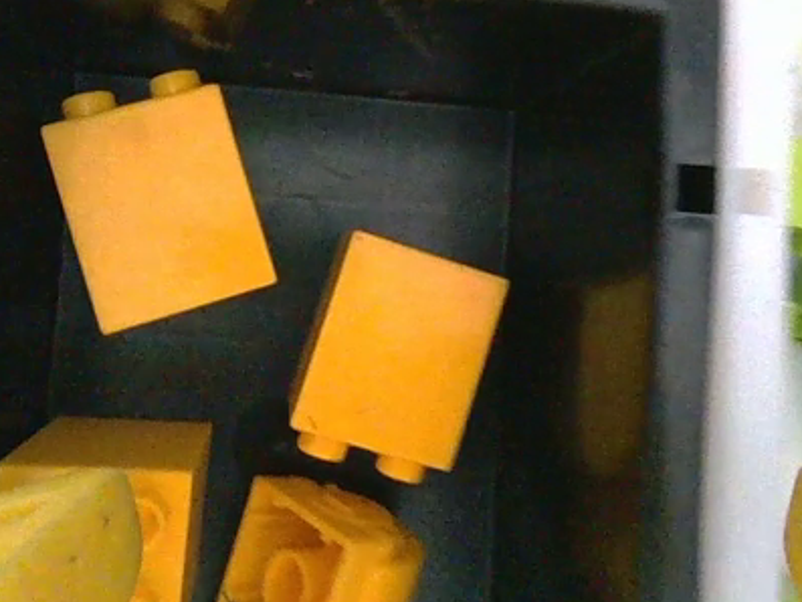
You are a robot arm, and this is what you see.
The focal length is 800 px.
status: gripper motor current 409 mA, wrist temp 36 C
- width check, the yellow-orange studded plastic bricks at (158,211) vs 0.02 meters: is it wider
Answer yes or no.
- Yes
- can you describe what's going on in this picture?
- it's a view down into a dark plastic bin with several yellow-orange toy bricks lying in it. two bricks lie on their sides in the open, and more sit along the bottom edge, next to a paler yellow object in the corner. outside the bin on the right there's a white surface with bits of green at the edge.
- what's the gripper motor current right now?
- 409 mA
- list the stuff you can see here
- orange toy bricks, a dark bin, a pale yellow object, a white surface, bits of green
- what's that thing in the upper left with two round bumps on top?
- an orange toy building brick
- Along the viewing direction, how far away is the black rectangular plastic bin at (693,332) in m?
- Roughly 0.113 meters
